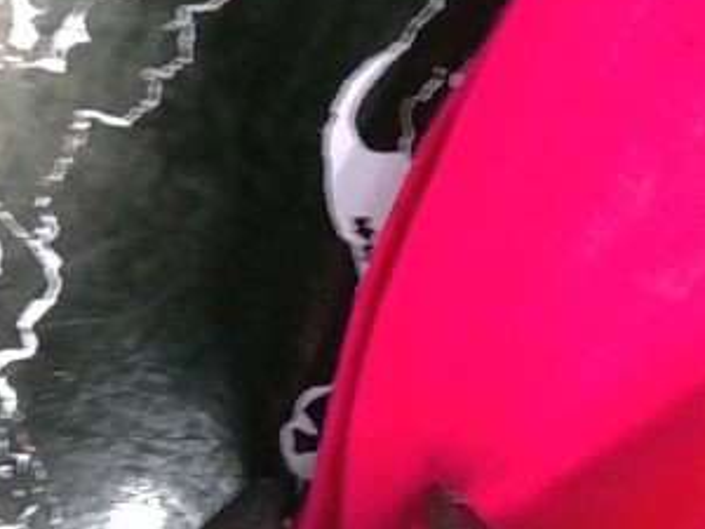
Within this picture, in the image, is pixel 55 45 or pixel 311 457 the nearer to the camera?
pixel 55 45

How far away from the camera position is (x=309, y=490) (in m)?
0.147

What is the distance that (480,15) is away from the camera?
11.6 centimetres

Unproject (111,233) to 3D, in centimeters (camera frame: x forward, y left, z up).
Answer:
(12.4, 3.2, 0.4)

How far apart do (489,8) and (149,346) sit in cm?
6.5

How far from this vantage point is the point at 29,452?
0.454ft

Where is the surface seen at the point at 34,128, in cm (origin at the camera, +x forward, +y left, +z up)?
(11.7, 3.9, 1.7)

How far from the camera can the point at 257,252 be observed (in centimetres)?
12.7

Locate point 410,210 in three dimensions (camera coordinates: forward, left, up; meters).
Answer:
(0.124, -0.008, 0.007)

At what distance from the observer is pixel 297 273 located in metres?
0.129

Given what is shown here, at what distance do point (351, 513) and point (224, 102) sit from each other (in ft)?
0.210

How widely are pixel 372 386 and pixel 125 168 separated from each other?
4.6 centimetres

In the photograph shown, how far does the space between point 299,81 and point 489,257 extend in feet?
0.116

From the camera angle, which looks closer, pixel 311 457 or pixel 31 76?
pixel 31 76

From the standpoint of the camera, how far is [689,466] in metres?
0.147

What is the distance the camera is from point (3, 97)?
11.5cm

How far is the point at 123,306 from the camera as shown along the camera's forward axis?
0.129m

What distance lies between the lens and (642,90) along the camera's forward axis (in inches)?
4.76

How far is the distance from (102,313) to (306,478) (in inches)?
1.68

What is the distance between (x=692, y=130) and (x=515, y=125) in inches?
0.95
